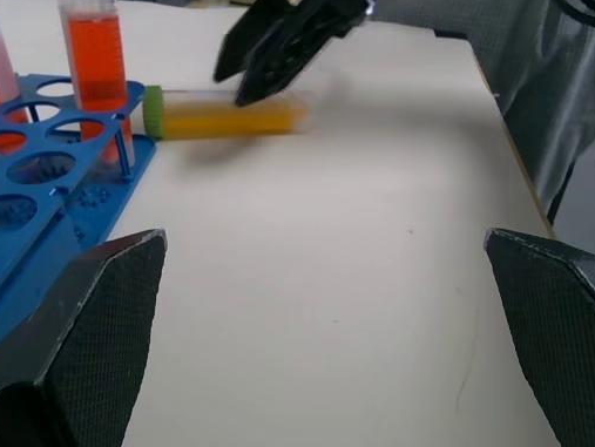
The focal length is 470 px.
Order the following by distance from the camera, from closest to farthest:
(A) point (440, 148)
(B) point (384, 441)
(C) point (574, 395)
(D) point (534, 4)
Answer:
(C) point (574, 395)
(B) point (384, 441)
(A) point (440, 148)
(D) point (534, 4)

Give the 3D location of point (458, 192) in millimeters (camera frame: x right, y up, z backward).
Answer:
(99, 19, -287)

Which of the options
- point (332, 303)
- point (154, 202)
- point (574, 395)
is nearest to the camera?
point (574, 395)

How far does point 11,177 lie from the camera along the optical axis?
0.194 m

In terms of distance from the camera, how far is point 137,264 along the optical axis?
0.085 m

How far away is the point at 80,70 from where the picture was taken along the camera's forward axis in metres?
0.240

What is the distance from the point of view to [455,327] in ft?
0.665

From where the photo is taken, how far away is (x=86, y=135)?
0.243 meters

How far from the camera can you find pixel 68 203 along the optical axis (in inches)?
9.42

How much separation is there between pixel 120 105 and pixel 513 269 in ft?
0.758

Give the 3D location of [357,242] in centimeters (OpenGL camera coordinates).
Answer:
(3.1, -1.0, -24.2)

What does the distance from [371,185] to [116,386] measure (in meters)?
0.229

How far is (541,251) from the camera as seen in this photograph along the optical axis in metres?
0.080

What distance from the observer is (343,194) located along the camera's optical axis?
276 millimetres

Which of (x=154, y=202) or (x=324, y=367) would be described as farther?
(x=154, y=202)

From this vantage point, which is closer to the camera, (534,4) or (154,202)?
(154,202)

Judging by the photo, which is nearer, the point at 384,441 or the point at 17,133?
the point at 384,441

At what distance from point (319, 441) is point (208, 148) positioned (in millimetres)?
206

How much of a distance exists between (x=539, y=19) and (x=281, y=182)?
0.471m

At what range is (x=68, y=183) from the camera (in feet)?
0.626

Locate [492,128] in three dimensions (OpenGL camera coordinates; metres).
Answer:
(0.153, 0.075, -0.365)

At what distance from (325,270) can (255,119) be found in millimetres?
144
